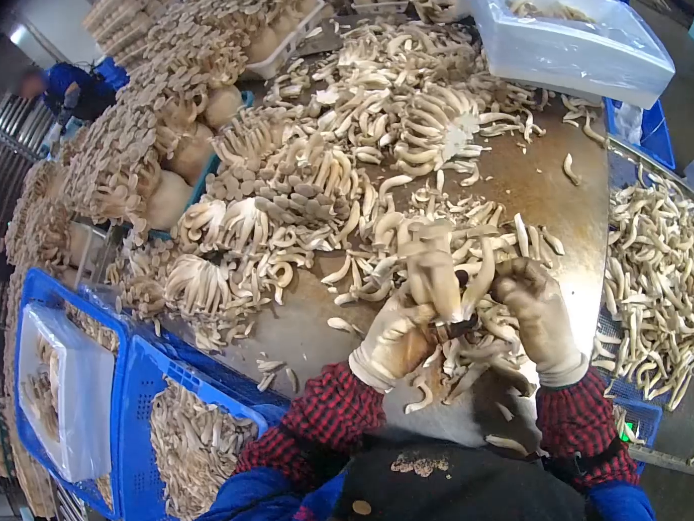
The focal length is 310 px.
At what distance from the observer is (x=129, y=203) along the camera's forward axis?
0.47 metres

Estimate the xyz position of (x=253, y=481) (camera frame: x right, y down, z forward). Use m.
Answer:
(-0.099, 0.206, 0.232)

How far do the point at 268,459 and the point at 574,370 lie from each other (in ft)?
1.16

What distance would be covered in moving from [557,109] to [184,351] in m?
1.05

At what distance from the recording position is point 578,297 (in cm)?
42.7

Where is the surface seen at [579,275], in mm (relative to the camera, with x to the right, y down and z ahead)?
(412, 17, 439)

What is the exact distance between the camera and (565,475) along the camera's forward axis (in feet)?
0.71

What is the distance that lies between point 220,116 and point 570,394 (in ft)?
2.88

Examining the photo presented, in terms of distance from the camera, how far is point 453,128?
511 millimetres

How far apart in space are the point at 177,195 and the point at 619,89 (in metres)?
1.01

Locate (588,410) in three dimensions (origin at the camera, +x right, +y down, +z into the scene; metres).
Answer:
(0.246, 0.152, 0.219)

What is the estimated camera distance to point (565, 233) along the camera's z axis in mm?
468

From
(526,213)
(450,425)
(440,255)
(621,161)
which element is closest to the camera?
(440,255)

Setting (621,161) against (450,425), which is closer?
(450,425)

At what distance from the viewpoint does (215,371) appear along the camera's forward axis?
0.60m

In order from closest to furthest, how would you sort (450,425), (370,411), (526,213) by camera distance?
(370,411)
(450,425)
(526,213)

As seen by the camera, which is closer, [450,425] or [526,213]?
[450,425]

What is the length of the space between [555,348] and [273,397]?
0.50 metres

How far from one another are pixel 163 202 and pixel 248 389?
455 millimetres

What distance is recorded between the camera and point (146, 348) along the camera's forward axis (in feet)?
1.70

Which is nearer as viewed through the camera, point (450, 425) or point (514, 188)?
point (450, 425)

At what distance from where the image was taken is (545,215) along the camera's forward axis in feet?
1.61

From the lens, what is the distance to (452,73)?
0.60 metres
